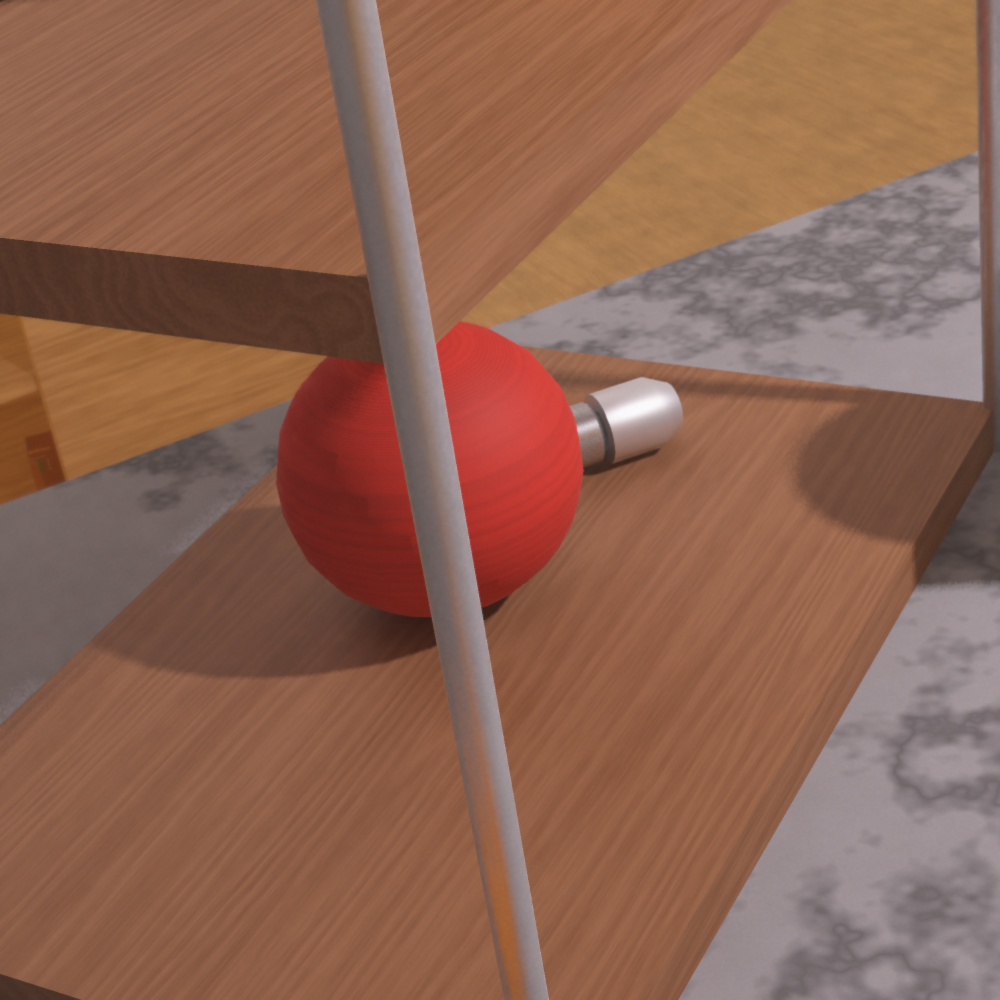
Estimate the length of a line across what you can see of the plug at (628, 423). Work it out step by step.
Real span ≈ 2.1 cm
Edges: (616, 386), (638, 454)
Apparent span = √((638 - 616)² + (454 - 386)²) = 71 px
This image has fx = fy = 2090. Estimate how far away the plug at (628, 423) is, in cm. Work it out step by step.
Distance from the camera = focal length · real span / apparent span = 2090 · 2.1 / 71 = 61.8 cm
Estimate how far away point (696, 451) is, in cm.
62.2
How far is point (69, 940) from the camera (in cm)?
47.7
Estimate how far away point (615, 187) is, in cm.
310.7
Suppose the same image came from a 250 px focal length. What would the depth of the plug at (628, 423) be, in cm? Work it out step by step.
Distance from the camera = focal length · real span / apparent span = 250 · 2.1 / 71 = 7.4 cm
